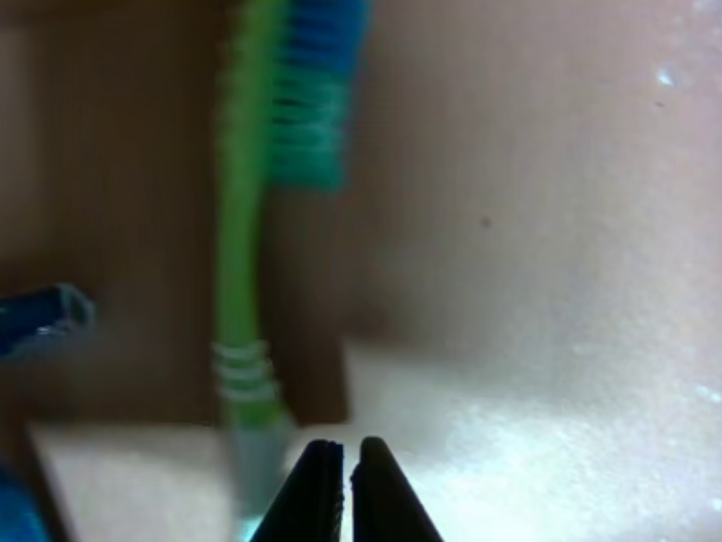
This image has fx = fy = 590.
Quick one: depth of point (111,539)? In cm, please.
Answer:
About 11.1 centimetres
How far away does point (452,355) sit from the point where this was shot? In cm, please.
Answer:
About 10.7 centimetres
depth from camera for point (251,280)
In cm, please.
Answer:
About 10.0 centimetres
